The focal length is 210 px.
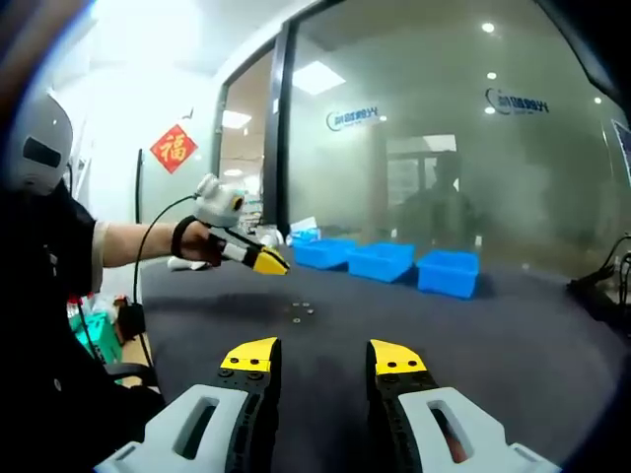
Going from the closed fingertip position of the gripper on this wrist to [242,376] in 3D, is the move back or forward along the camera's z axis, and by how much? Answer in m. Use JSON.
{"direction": "back", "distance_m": 0.063}

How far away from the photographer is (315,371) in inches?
6.86

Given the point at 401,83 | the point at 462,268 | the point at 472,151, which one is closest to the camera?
the point at 462,268

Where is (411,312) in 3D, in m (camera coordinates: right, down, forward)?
(0.130, 0.104, 0.282)

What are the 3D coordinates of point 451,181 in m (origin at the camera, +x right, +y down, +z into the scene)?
(0.387, -0.189, 0.538)

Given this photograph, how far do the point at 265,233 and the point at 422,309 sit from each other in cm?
68.0

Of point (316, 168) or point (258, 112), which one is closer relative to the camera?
point (316, 168)

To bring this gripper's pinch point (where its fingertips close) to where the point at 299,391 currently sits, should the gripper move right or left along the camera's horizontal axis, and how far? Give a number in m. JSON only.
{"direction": "left", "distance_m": 0.033}

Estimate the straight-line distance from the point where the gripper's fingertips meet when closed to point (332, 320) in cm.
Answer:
15.5

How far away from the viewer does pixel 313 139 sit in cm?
86.9

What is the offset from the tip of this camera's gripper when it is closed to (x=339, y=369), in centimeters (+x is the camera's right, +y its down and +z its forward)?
(0.3, 6.7, 4.9)

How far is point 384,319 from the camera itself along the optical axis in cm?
27.0

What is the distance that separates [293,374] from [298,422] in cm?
5.8

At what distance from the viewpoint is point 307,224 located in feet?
2.783

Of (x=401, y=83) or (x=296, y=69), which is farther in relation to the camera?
(x=296, y=69)

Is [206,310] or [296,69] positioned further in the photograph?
[296,69]

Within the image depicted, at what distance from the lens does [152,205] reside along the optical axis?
1.260 m

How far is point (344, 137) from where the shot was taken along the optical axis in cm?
76.2

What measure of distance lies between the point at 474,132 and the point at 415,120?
0.207 metres

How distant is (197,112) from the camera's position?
1360mm

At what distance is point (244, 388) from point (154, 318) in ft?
0.982

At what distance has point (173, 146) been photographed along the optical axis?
128.2 cm

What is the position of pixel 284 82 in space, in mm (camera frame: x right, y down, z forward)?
(-228, -909, 903)

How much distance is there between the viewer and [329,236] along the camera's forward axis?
0.886 metres

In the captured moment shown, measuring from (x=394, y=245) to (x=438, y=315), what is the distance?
0.994 feet

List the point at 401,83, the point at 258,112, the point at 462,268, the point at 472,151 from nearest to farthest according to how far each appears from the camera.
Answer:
the point at 462,268
the point at 472,151
the point at 401,83
the point at 258,112

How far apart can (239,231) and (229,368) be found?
30.0 cm
